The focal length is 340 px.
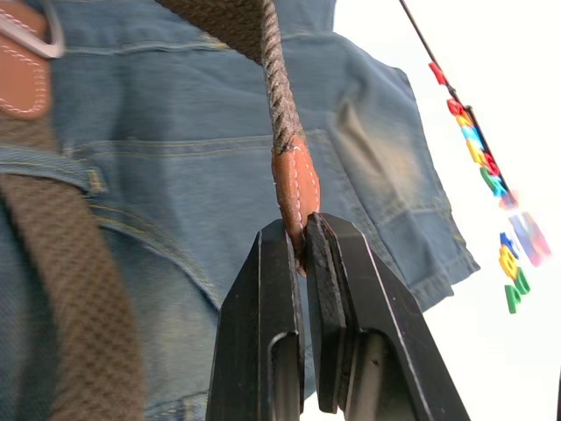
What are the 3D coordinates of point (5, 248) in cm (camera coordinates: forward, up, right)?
(11.5, -1.3, -9.4)

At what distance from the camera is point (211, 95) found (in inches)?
8.98

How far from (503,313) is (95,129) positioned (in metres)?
0.446

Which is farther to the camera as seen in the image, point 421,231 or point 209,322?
point 421,231

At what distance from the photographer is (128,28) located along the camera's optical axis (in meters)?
0.202

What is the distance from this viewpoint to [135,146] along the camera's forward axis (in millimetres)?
182

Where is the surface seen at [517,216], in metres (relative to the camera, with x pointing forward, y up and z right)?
(0.530, -0.009, 0.368)

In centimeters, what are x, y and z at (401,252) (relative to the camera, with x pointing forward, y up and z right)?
(28.9, -3.6, 10.1)

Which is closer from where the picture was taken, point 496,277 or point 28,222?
point 28,222

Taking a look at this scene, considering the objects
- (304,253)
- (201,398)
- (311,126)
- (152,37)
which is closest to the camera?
(304,253)

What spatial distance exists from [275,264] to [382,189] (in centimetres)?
25.6

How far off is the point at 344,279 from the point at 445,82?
584mm

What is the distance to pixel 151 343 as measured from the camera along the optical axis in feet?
0.500

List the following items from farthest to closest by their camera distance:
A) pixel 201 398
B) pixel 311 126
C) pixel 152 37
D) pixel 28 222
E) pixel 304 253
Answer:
1. pixel 311 126
2. pixel 152 37
3. pixel 201 398
4. pixel 28 222
5. pixel 304 253

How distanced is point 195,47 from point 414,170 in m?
0.249

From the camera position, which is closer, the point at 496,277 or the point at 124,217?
the point at 124,217

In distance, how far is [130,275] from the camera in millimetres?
157

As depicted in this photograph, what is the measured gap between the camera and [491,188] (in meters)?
0.517

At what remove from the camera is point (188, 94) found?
216 millimetres

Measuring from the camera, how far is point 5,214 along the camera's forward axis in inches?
4.72

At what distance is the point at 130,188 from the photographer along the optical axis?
6.79 inches

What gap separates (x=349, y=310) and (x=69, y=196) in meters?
0.129

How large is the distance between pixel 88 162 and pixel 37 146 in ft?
0.076
